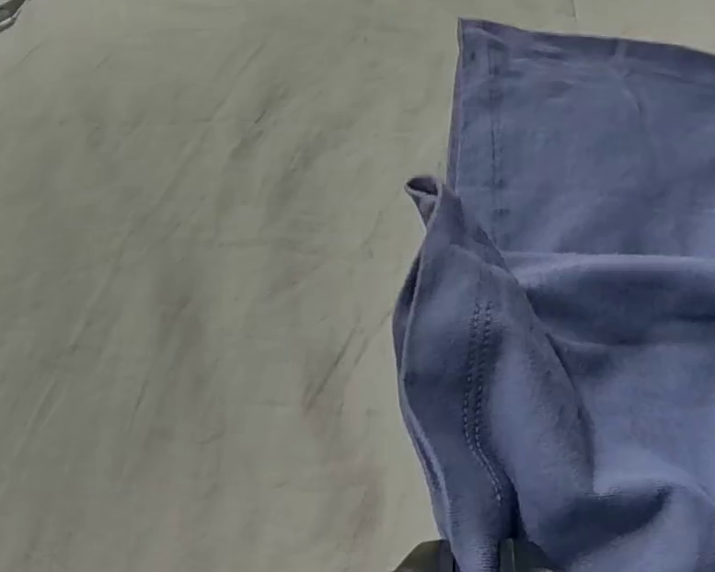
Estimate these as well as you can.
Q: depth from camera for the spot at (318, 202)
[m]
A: 0.225 meters
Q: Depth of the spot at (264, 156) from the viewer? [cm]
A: 25.2 centimeters
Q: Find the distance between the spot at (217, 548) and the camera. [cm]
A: 14.3 centimeters
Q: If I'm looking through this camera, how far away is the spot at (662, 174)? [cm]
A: 20.8 centimeters
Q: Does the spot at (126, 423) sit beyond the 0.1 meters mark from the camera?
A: Yep
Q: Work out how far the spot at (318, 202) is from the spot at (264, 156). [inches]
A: 1.9 inches
